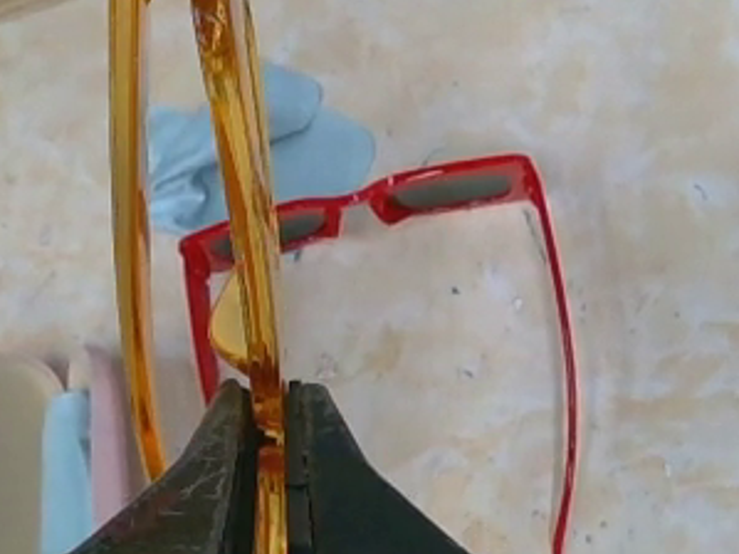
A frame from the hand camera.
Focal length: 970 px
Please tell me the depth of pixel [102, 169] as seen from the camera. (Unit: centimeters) 45.3
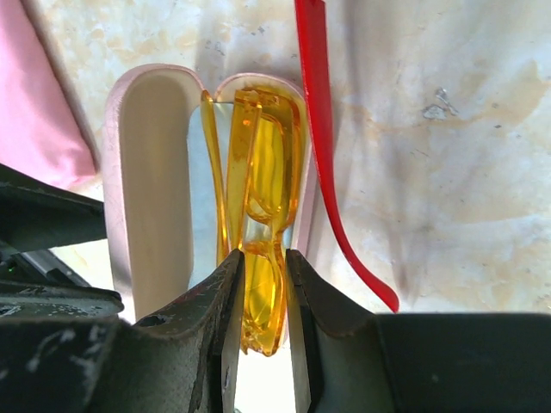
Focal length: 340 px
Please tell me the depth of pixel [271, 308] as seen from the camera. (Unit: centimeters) 18.1
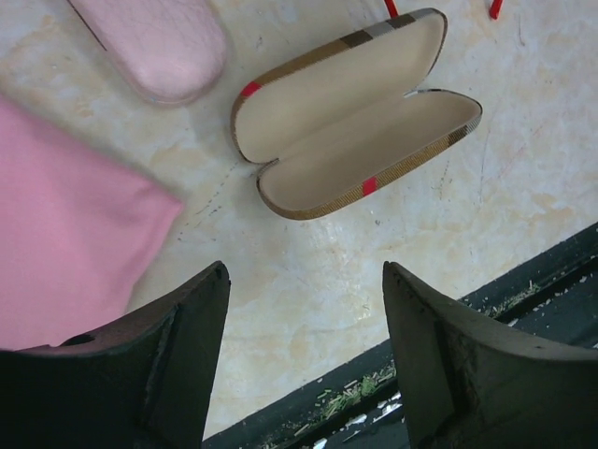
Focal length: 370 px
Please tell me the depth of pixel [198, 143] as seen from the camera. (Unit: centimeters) 23.0
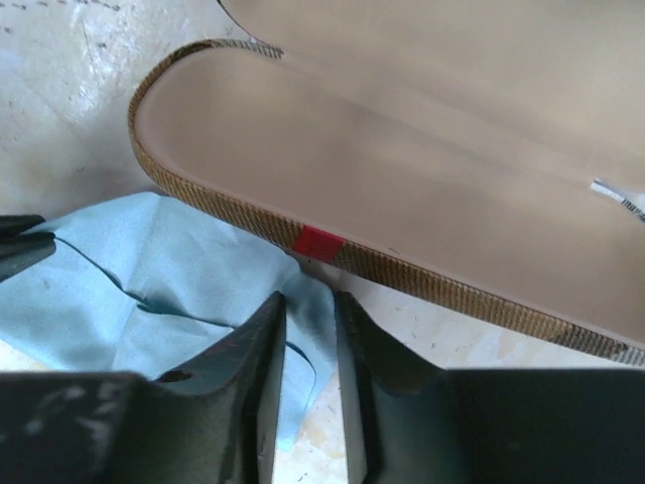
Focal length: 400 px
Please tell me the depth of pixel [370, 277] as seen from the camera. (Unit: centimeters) 9.3
